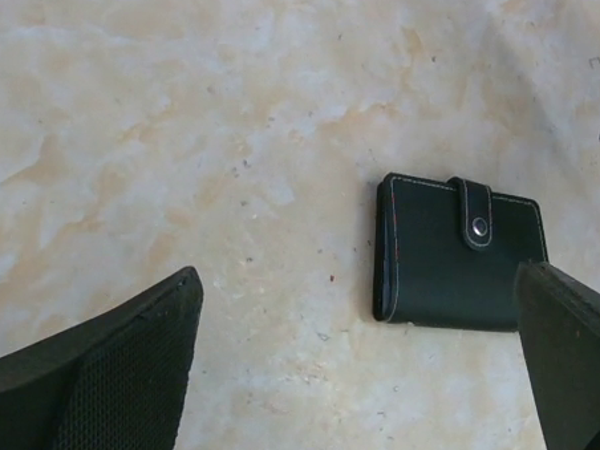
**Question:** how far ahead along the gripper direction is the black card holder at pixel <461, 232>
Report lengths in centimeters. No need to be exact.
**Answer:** 10

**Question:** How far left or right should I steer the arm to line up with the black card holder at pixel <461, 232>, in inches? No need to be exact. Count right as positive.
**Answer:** 2

